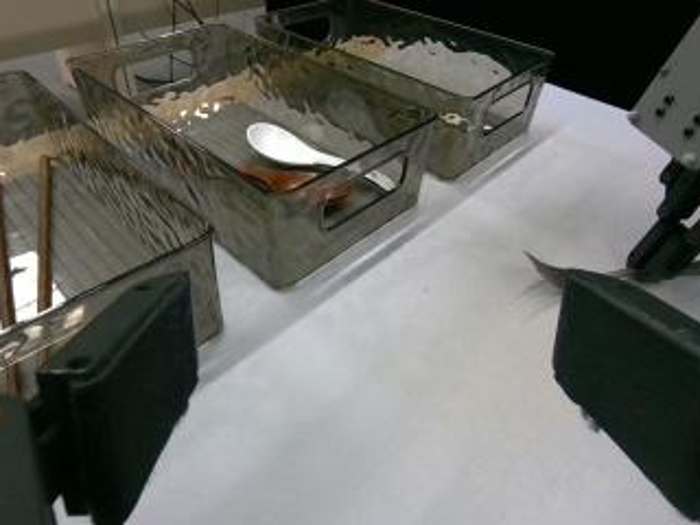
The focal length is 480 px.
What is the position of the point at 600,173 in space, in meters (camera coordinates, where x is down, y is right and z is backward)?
(-0.081, 0.230, -0.439)

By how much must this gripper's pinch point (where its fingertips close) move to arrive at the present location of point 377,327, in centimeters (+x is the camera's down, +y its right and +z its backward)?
(3.2, 1.0, -17.7)

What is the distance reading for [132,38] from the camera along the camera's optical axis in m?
1.571

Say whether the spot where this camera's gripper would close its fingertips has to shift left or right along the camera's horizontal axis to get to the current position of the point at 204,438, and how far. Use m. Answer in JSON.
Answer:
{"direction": "left", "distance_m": 0.079}

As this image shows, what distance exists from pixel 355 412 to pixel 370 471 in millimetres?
32

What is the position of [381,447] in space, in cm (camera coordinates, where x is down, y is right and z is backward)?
(9.2, 1.6, -23.6)

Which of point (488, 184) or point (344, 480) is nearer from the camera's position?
point (344, 480)

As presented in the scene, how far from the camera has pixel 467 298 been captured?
0.313 meters

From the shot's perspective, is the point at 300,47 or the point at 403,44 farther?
the point at 403,44

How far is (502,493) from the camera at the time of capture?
0.223m

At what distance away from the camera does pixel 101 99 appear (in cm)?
36.0

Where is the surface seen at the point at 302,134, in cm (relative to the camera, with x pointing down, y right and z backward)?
(-12.2, -4.5, -45.1)

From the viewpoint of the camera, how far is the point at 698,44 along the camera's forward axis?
24.6cm

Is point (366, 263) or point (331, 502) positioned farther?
point (366, 263)

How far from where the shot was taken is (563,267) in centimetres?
34.2

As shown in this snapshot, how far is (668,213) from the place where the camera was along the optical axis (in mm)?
312

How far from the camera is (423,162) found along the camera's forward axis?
0.350 meters

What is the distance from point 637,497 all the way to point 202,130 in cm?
42.8

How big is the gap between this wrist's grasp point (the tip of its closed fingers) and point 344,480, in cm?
14.5

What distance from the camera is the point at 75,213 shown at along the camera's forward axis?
34.5cm

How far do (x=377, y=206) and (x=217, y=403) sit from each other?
17.0cm

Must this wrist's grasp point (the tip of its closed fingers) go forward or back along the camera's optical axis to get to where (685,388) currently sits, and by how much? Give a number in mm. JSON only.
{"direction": "back", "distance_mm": 47}

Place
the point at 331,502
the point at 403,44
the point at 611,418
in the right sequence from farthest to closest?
the point at 403,44 → the point at 331,502 → the point at 611,418

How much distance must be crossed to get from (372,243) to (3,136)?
0.301 m

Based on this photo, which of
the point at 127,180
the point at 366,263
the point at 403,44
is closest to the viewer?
the point at 127,180

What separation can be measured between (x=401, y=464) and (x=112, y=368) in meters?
0.196

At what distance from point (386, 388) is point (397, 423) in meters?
0.021
